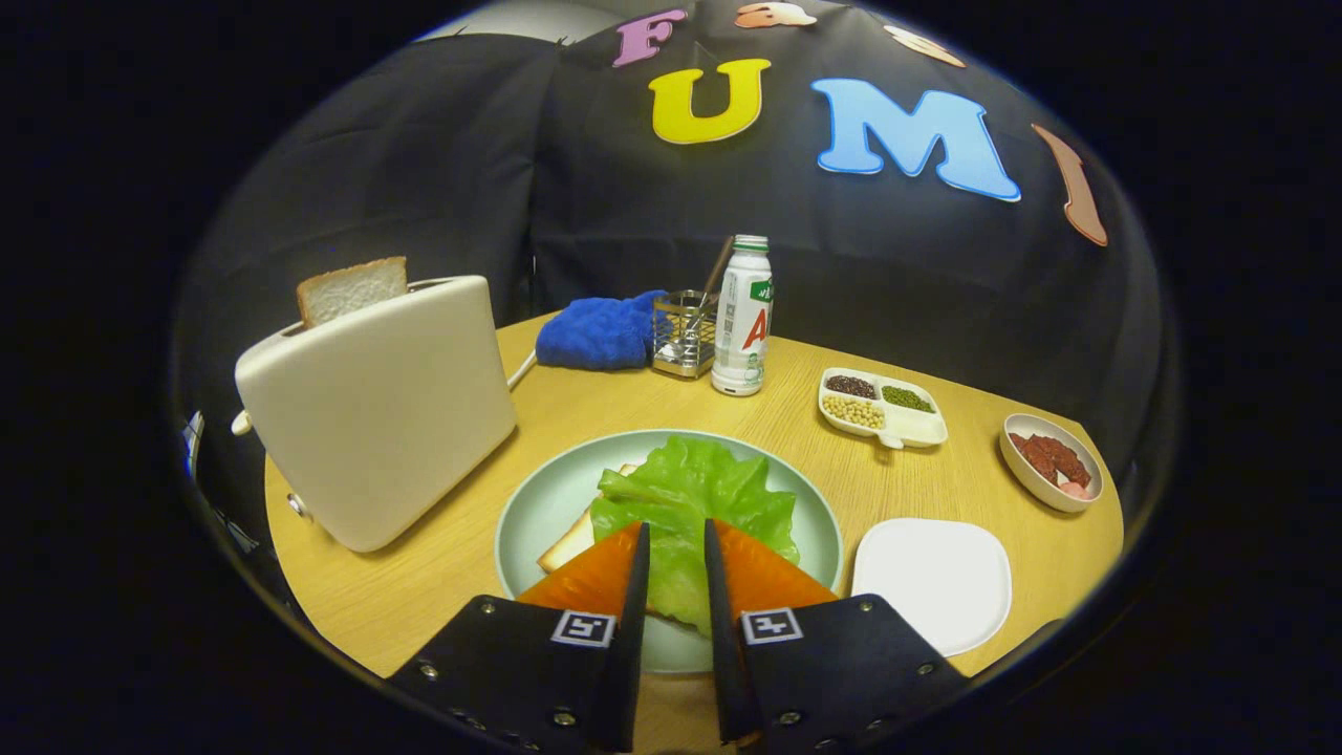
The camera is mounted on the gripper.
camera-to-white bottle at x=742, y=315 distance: 0.357 meters.
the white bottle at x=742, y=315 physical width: 0.058 meters.
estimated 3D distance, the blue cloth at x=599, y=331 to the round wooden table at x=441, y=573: 0.389 meters.
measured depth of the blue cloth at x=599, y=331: 0.462 meters.
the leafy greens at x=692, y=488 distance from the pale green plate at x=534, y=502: 0.107 meters.
